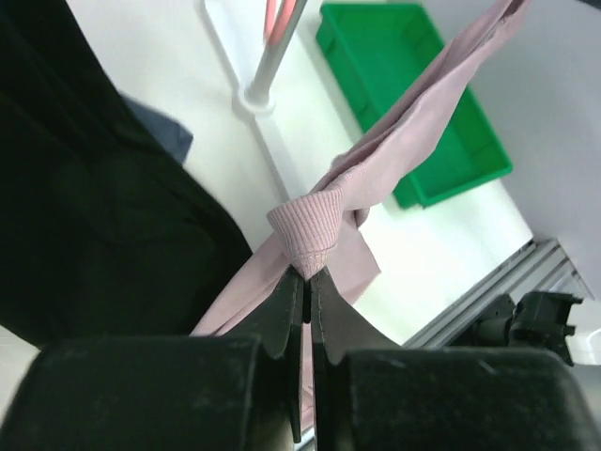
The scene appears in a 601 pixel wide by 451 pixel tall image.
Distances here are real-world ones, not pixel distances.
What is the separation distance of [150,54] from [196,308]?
0.359m

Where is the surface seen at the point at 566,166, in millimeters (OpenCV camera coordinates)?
(478, -108, 663)

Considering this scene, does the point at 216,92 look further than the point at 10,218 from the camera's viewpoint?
Yes

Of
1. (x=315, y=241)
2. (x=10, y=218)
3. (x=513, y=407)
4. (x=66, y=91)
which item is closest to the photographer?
(x=513, y=407)

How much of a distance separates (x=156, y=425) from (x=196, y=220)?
40.4 centimetres

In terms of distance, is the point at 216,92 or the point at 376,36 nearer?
the point at 216,92

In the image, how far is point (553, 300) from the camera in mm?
456

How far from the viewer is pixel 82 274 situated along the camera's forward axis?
34.7 cm

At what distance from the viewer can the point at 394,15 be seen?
27.31 inches

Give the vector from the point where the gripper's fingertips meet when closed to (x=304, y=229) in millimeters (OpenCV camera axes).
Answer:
(-1, -18, -21)

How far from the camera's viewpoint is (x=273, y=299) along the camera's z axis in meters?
0.104

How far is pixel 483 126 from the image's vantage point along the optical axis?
2.190 ft

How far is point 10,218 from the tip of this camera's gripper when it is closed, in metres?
0.242

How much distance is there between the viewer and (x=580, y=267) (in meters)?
0.712

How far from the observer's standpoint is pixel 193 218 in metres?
0.413

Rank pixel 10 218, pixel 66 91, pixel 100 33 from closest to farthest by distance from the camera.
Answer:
pixel 10 218 < pixel 66 91 < pixel 100 33

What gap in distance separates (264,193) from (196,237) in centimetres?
13.7

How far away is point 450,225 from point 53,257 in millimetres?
563

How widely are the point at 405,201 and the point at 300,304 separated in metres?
0.503

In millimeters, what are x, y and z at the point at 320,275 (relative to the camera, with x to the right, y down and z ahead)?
(5, 17, 127)

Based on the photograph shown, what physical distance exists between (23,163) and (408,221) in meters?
0.499

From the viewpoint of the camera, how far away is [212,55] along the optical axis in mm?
544

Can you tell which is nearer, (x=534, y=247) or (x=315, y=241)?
(x=315, y=241)

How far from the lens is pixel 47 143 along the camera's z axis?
282mm

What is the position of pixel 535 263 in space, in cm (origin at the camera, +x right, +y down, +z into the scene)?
(43.4, 7.0, 68.4)

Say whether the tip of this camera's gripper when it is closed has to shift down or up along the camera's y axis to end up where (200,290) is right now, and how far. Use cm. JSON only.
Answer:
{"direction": "down", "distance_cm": 5.0}

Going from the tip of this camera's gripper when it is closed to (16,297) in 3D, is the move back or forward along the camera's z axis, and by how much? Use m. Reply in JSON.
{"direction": "forward", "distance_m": 0.128}
